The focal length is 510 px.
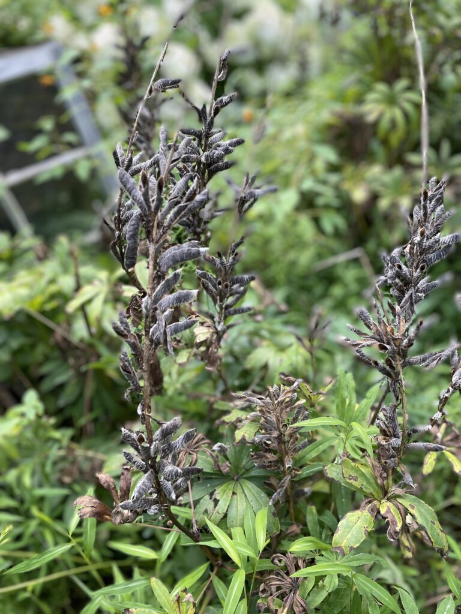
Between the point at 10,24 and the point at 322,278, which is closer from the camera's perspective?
the point at 322,278

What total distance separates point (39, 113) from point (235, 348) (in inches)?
75.2

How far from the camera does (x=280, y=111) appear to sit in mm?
2180

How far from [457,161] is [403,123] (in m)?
0.23

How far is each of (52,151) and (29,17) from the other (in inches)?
28.9

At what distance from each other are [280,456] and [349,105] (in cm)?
171

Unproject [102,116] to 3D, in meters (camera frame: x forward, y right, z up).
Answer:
(2.36, -0.59, 0.88)

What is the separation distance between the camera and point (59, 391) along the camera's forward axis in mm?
1593

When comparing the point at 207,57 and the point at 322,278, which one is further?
the point at 207,57

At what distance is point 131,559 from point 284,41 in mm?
2765

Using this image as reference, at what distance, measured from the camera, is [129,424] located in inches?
40.4

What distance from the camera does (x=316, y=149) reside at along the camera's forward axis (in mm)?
1904

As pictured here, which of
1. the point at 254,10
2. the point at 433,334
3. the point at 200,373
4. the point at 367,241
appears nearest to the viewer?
the point at 200,373

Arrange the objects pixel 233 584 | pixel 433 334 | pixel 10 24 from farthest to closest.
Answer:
pixel 10 24, pixel 433 334, pixel 233 584

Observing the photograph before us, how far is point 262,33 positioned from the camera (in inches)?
118

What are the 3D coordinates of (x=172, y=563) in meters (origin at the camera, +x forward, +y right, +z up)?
(1.00, -0.11, -0.50)

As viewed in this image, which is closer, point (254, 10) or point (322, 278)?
point (322, 278)

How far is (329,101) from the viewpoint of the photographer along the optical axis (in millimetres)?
2084

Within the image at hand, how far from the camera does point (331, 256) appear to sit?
1.95 m

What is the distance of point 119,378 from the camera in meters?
1.36

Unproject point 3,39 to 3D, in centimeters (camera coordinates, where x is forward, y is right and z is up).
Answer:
(244, -109, 128)

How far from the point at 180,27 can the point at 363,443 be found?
2.35 m

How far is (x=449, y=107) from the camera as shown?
192 centimetres
